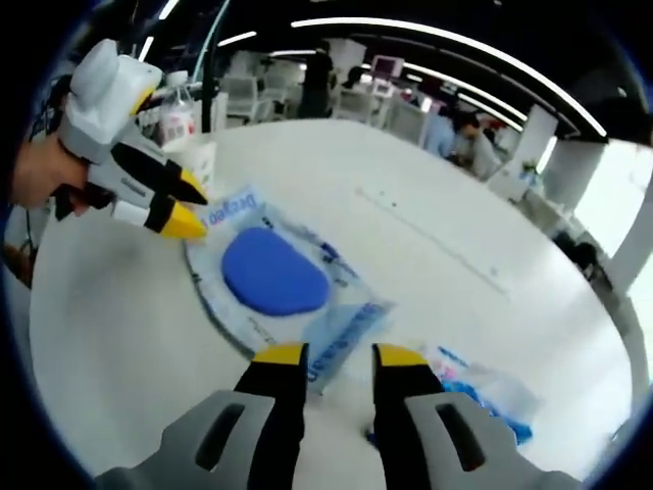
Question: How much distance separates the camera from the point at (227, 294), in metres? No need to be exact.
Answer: 0.16

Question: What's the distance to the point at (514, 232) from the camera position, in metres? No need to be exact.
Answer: 0.43

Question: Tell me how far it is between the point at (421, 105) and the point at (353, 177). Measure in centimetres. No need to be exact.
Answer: 309

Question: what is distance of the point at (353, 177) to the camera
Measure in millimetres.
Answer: 385

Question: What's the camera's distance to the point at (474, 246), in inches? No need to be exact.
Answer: 12

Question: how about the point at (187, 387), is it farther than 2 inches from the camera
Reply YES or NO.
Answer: YES.

